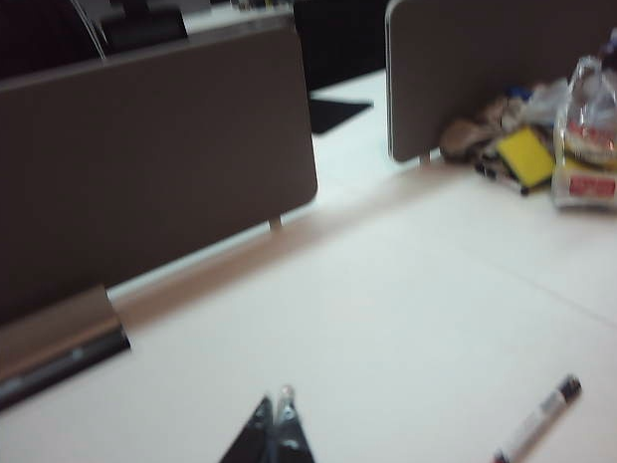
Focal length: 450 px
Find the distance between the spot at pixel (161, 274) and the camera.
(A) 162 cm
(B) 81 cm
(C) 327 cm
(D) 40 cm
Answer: (B)
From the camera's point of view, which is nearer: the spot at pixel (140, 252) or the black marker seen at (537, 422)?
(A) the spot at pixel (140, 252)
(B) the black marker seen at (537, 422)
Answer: (B)
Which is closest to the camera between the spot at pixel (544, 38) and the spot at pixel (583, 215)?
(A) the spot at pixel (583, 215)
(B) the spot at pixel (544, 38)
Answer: (A)
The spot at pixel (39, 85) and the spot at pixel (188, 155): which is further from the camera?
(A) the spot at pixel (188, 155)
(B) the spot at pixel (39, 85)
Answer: (A)
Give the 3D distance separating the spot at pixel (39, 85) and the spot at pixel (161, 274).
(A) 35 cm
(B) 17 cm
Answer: (A)
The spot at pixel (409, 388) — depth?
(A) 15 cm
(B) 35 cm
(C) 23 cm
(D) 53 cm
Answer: (D)
